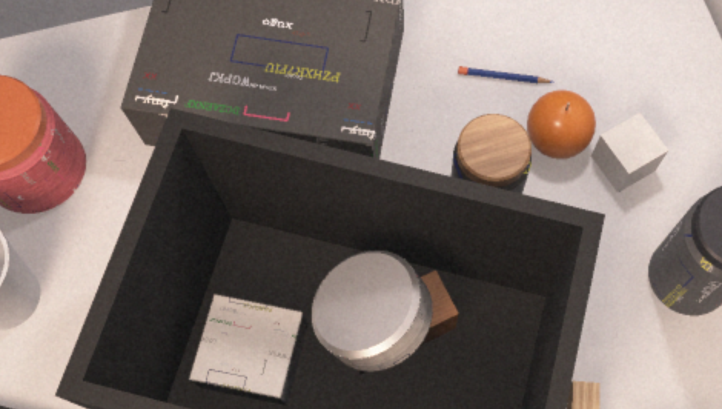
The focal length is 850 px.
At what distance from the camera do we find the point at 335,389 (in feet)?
2.230

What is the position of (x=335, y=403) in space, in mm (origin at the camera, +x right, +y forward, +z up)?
(-20, 676, -159)

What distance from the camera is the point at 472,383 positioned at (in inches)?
26.56

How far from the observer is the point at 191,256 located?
66.2cm

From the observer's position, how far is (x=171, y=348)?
66.6 cm

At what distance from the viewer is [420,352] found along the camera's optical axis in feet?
2.253

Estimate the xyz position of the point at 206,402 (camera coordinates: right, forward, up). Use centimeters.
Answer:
(-12.2, 68.3, -15.7)

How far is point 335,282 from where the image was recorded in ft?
2.052

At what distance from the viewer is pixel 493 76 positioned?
777mm

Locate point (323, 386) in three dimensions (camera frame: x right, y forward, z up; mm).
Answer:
(-30, 681, -147)

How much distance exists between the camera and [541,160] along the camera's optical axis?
748mm

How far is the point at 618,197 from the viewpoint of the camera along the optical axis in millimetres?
731
